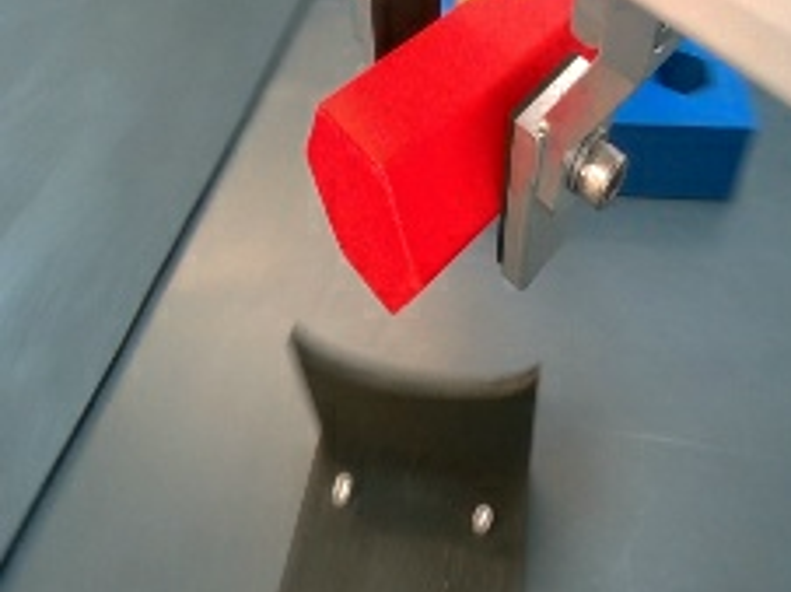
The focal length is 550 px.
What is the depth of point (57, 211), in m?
0.352
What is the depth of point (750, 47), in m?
0.061
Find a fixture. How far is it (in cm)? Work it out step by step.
Position in the image: (407, 530)
Edges: (299, 522), (523, 559)
Size in the image = √((523 - 299)² + (559 - 522)²) = 227 px
True size ≈ 11.7 cm
Distance = focal length × true size / size in the image = 550 × 11.7 / 227 = 28.3 cm
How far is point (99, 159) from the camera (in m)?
0.378
